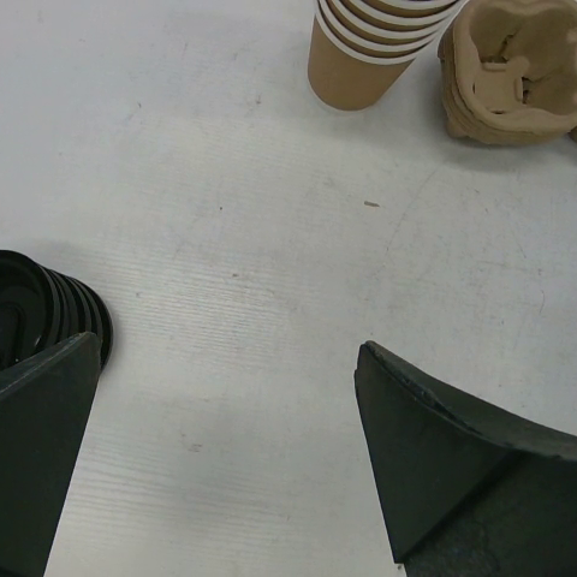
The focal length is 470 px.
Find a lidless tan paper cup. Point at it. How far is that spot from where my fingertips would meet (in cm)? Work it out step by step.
Where the fingertips would meet: at (225, 348), depth ≈ 14.9 cm
Lidless tan paper cup: at (349, 81), depth ≈ 33.2 cm
Forward = object depth - fingertip depth = 33.2 - 14.9 = 18.3 cm
Right of the fingertips ≈ 8.1 cm
Down from the fingertips ≈ -16.8 cm
Total distance = √(forward² + right² + down²) = √(18.3² + 8.1² + (-16.8)²) = 26.1 cm
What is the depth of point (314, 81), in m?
0.367
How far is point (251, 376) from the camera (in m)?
0.352
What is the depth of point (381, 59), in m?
0.295
